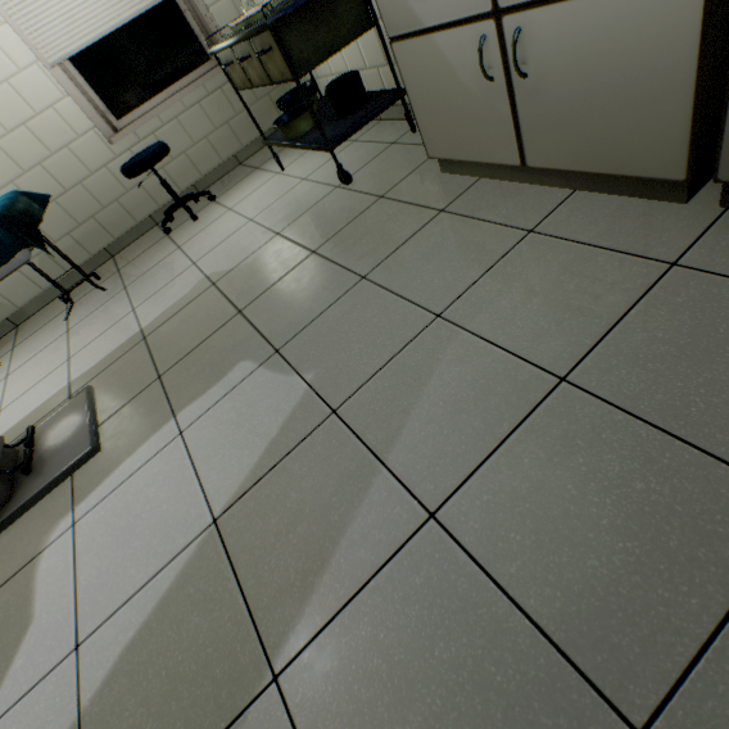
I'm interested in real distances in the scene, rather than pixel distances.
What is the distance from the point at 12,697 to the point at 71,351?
2088mm

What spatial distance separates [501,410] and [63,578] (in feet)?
5.11

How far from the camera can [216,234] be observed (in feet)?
9.96

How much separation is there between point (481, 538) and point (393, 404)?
478mm

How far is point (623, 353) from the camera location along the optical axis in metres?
1.07

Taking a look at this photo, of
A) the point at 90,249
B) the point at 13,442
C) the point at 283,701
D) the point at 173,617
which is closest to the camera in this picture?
the point at 283,701

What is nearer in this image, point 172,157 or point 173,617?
point 173,617

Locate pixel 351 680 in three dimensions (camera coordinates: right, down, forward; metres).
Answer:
(-0.03, 0.66, 0.88)

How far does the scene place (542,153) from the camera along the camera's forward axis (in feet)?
5.00

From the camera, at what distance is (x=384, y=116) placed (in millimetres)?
3039

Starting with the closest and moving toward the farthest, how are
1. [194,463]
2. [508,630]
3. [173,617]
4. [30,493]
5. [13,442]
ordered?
[508,630]
[173,617]
[194,463]
[30,493]
[13,442]

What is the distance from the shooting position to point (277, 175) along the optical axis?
3326 mm

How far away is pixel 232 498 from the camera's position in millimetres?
1339

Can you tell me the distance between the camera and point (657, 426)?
0.93 metres

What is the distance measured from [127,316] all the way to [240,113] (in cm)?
242

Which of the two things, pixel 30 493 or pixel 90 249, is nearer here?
pixel 30 493

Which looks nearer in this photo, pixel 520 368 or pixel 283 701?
pixel 283 701

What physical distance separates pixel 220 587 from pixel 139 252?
130 inches

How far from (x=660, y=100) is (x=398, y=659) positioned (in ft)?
5.11

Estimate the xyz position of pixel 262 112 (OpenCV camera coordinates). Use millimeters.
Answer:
(-1001, -2489, 3980)

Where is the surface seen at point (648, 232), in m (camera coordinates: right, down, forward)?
(0.91, -0.42, 1.29)

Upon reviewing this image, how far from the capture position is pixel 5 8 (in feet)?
9.26

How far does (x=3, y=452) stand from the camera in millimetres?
1985
